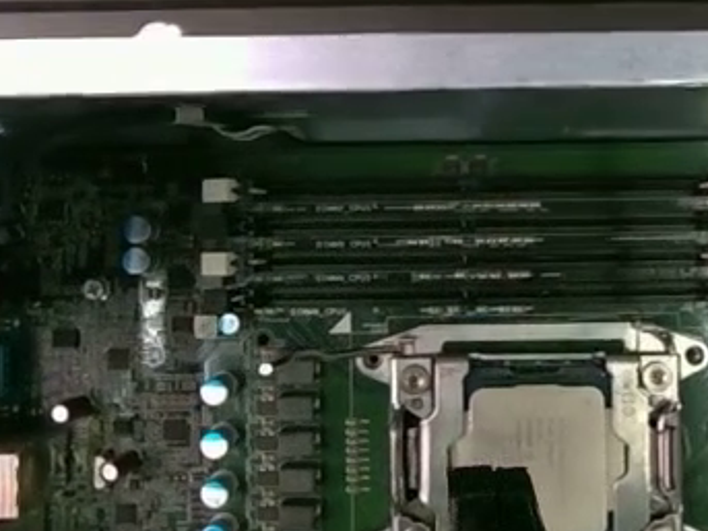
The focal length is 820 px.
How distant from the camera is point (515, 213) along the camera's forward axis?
23.6cm

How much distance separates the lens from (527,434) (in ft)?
0.76

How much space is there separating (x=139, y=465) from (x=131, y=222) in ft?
0.23

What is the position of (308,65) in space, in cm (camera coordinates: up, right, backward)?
(2.3, -0.5, -9.3)

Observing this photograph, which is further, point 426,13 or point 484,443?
point 484,443

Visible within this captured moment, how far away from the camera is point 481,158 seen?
0.24 m

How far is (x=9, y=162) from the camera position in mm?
215

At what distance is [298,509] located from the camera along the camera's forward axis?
24.4cm

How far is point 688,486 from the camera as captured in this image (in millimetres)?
236

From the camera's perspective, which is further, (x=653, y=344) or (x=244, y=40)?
(x=653, y=344)

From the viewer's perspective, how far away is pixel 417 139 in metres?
0.24

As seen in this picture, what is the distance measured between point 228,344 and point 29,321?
0.194 ft

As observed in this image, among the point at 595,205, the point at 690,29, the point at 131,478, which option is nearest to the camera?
the point at 690,29

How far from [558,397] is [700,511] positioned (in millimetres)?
56

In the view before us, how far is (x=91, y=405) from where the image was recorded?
0.25 meters

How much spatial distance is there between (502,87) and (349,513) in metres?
0.18

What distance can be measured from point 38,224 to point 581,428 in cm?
17.0

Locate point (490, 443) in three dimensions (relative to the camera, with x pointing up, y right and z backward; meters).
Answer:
(-0.050, 0.039, -0.234)

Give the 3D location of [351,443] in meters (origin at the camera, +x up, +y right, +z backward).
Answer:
(-0.051, 0.000, -0.246)

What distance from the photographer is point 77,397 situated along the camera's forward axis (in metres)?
0.25

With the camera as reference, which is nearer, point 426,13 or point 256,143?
point 426,13

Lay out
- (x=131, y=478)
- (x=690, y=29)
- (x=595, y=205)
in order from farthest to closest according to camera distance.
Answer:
(x=131, y=478) → (x=595, y=205) → (x=690, y=29)

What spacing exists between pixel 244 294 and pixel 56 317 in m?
0.06
